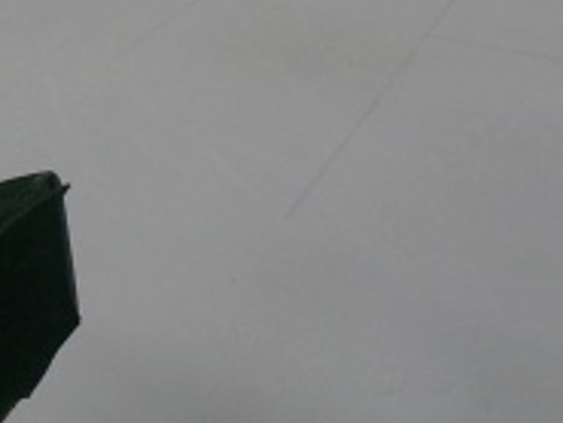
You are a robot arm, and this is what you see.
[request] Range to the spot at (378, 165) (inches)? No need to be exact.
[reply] Around 9 inches.
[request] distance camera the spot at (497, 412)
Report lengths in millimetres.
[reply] I'd say 155 millimetres.
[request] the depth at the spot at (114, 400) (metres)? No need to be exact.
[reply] About 0.17 metres from the camera.
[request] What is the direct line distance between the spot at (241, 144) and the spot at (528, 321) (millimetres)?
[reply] I get 118 millimetres.
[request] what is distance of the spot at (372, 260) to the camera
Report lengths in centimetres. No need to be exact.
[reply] It's roughly 19 centimetres from the lens.
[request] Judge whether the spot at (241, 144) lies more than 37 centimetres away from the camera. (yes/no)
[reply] no
